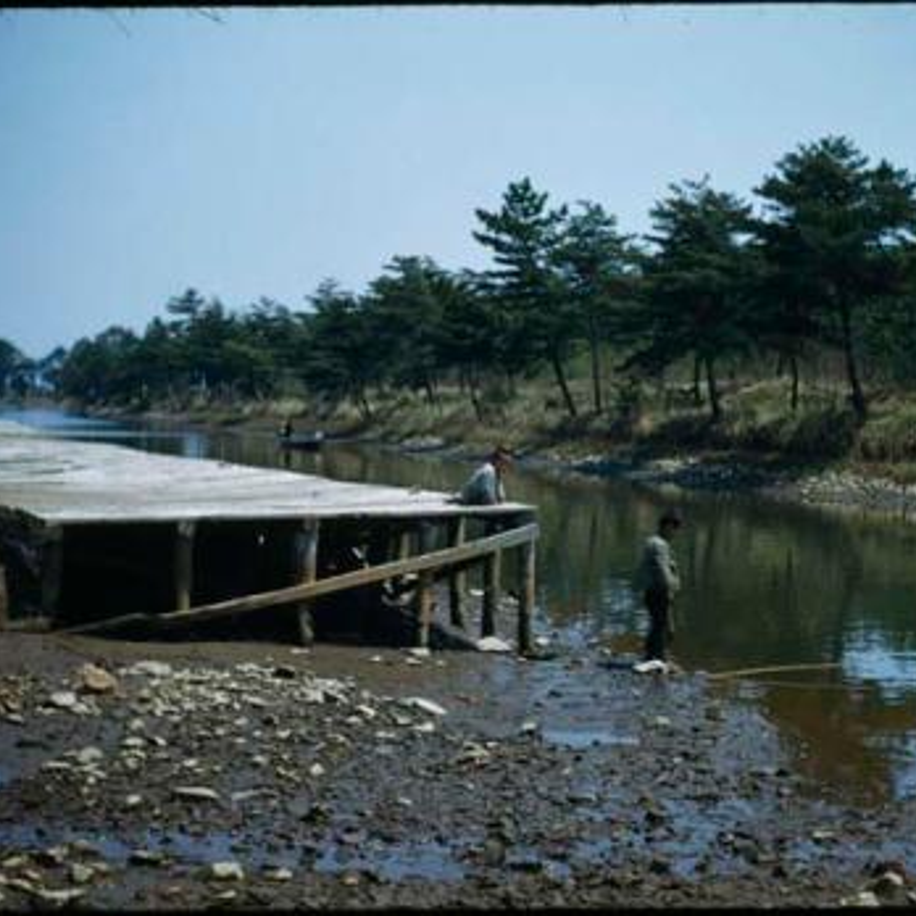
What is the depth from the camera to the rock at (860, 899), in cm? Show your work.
Opposite edges: (840, 899), (880, 900)
Actual span across the view ≈ 28.0 cm
Span in the image = √((880 - 840)² + (900 - 899)²) = 40 px
Focal length ≈ 1140 px
Depth = focal length · actual span / span in the image = 1140 · 28.0 / 40 = 798.0 cm
